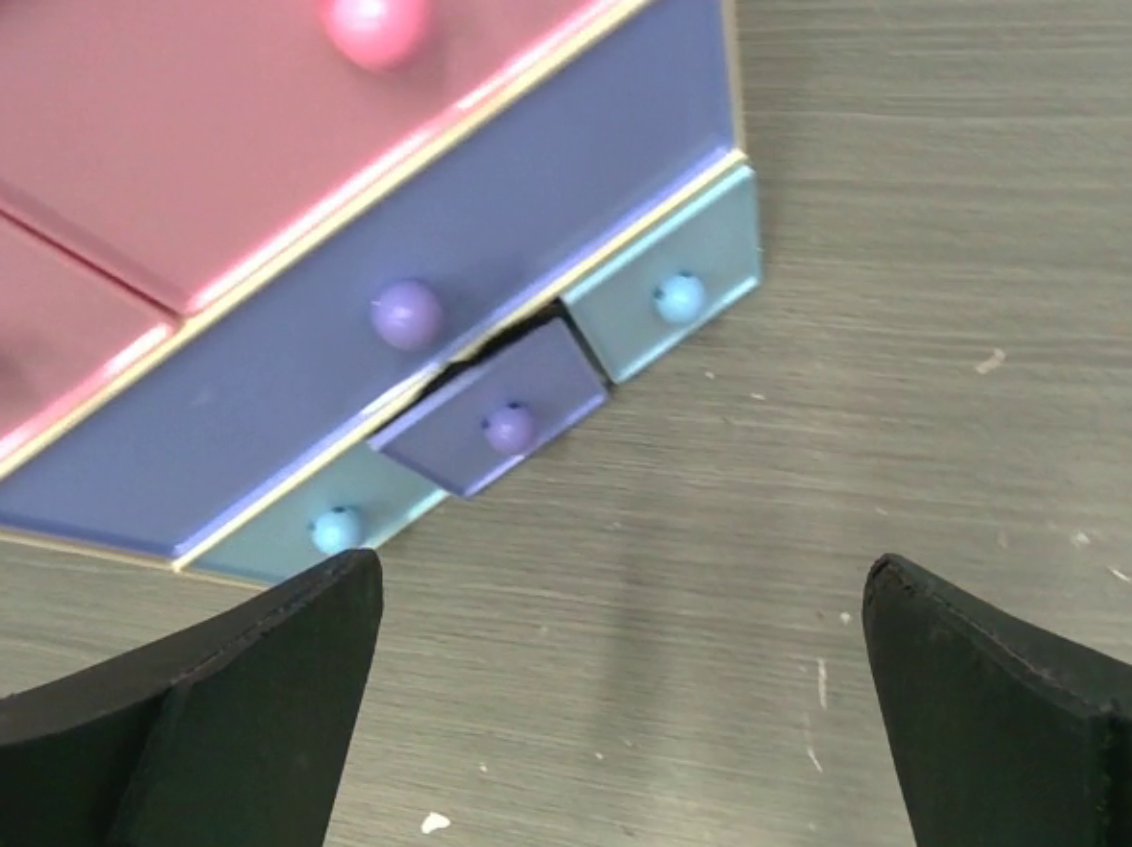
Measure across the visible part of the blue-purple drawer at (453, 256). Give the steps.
Physical size ≈ 22.0 cm
Opposite edges: (68, 539), (725, 57)
Size in the image = √((725 - 68)² + (539 - 57)²) = 815 px
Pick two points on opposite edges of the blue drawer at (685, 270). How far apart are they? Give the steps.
Physical size ≈ 7.5 cm
Opposite edges: (589, 341), (758, 218)
Size in the image = √((758 - 589)² + (341 - 218)²) = 209 px
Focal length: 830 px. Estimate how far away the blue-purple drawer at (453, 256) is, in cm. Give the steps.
Depth = focal length × physical size / size in the image = 830 × 22.0 / 815 = 22.4 cm
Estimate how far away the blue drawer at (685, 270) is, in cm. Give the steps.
Depth = focal length × physical size / size in the image = 830 × 7.5 / 209 = 29.8 cm
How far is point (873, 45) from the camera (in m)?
0.360
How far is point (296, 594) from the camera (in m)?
0.118
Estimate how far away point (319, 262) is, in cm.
19.8
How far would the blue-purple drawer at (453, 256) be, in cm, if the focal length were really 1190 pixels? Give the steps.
Depth = focal length × physical size / size in the image = 1190 × 22.0 / 815 = 32.1 cm
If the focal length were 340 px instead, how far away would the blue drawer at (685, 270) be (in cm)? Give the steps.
Depth = focal length × physical size / size in the image = 340 × 7.5 / 209 = 12.2 cm
